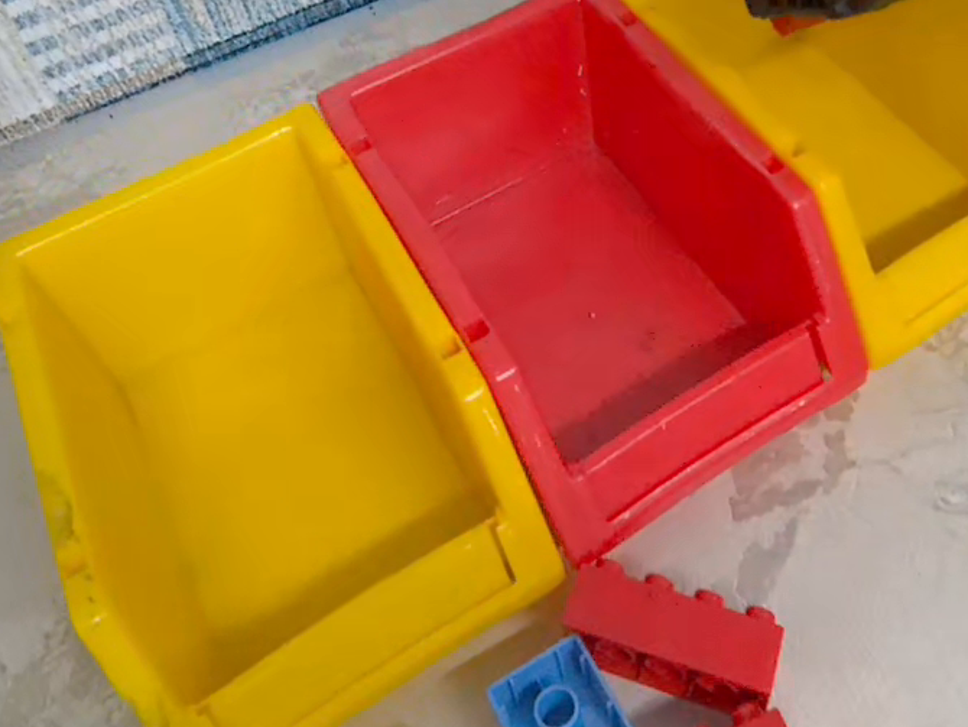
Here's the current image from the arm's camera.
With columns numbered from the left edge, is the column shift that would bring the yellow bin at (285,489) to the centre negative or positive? positive
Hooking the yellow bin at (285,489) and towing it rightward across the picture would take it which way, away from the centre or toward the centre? toward the centre
